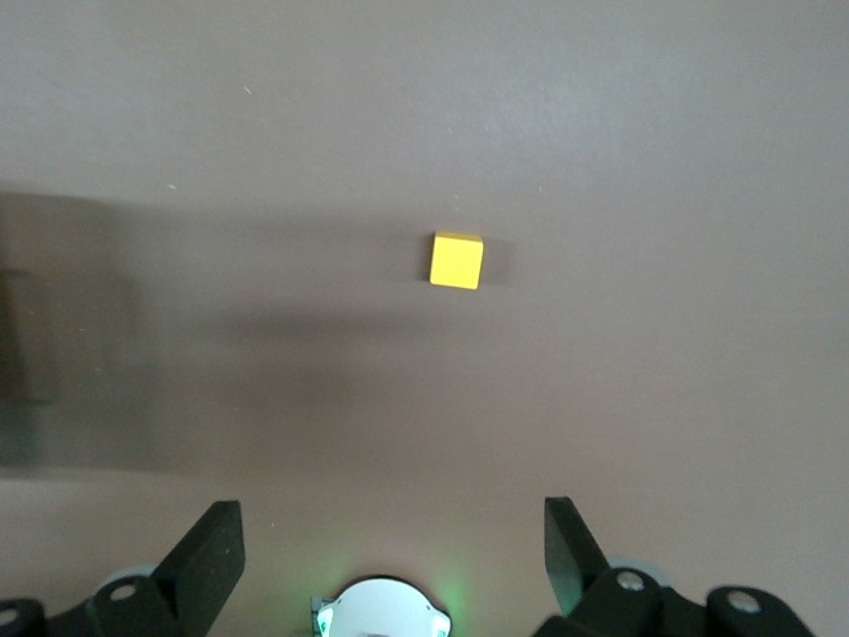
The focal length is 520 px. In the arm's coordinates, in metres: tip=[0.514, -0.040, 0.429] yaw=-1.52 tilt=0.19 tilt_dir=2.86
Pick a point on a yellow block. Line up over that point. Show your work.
Yellow block: pixel (458, 252)
Going straight down, the gripper lands at: (436, 269)
Error right in the image ≈ 0.022 m
Error up in the image ≈ 0.018 m
Image right, in the arm's axes = (cos(yaw), sin(yaw)) = (cos(-1.52), sin(-1.52)) = (0.051, -0.999)
Image up, in the arm's axes = (-sin(yaw), cos(yaw)) = (0.999, 0.051)
Move = error right × image right + error up × image up = 0.022 × (0.051, -0.999) + 0.018 × (0.999, 0.051) = (0.019, -0.021) m
Goal = tip + move = (0.514, -0.040) + (0.019, -0.021) = (0.533, -0.061) m
Length of the move = √(0.019² + (-0.021)²) = 0.028 m
Lined up already (within 0.02 m)? 0.028 ≥ 0.02, so no
